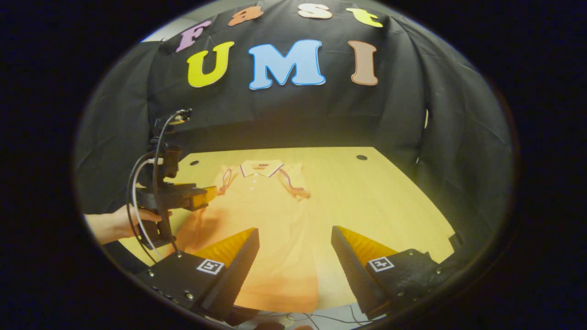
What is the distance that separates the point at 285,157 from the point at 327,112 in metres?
0.321

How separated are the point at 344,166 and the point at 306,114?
1.074ft

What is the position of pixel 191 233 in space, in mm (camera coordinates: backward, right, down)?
(-271, -259, 187)

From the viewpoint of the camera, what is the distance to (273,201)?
1.335 ft

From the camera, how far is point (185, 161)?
0.665 m

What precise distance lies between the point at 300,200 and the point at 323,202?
0.065m

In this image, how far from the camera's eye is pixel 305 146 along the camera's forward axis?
76.5 centimetres

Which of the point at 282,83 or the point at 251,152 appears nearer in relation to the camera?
the point at 282,83

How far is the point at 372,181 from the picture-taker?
47.0cm

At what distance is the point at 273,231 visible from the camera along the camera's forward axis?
31.2 cm

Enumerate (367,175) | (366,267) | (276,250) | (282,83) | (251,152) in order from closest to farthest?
(366,267) → (276,250) → (367,175) → (282,83) → (251,152)

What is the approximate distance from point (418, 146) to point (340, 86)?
0.574m

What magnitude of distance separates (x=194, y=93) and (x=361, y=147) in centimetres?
99.9

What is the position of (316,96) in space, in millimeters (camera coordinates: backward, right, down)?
(-595, 102, -380)

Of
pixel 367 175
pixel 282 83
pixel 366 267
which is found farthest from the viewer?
pixel 282 83

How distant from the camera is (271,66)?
51.2 cm

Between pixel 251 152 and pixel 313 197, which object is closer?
pixel 313 197

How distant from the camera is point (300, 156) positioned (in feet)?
2.220

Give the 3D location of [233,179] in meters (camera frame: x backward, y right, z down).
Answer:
(-0.503, -0.221, 0.045)

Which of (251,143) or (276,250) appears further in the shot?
(251,143)

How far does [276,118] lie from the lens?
66.4cm

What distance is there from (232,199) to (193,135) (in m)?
0.583

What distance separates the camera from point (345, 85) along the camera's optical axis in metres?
0.553
